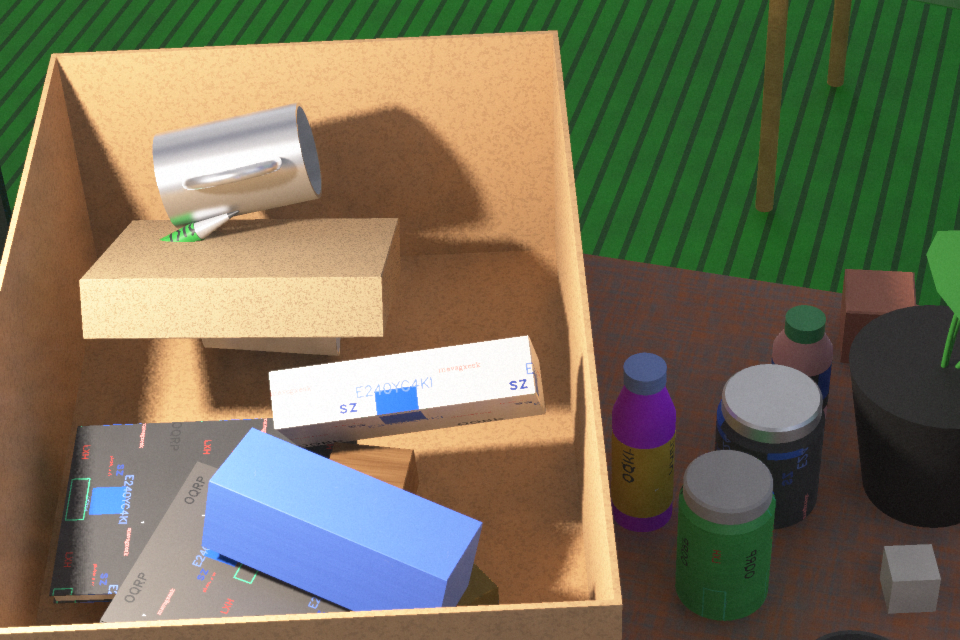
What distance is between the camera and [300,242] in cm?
148.8

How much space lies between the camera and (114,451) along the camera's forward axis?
1422mm

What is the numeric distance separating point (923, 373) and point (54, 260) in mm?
656

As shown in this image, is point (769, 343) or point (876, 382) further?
point (769, 343)

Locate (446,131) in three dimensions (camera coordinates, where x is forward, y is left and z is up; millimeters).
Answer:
(1633, 27, 154)

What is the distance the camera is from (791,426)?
1.395 meters

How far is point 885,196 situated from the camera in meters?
3.177

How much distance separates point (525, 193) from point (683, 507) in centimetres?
41.2

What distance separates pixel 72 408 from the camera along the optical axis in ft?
5.165

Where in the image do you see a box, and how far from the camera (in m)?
(408, 392), 1.320 m

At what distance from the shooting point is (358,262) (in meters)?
1.425

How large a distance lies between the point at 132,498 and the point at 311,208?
372 millimetres

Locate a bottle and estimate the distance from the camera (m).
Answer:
(643, 446), 1.407 m

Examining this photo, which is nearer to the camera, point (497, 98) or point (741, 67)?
point (497, 98)

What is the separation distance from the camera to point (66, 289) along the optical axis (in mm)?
1572

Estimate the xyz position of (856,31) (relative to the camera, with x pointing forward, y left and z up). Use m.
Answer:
(3.546, -0.668, 0.512)

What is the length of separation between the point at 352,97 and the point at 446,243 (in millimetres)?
168

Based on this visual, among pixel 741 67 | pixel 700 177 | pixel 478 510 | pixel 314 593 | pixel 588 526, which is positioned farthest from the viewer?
pixel 741 67

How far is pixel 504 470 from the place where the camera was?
1513 mm
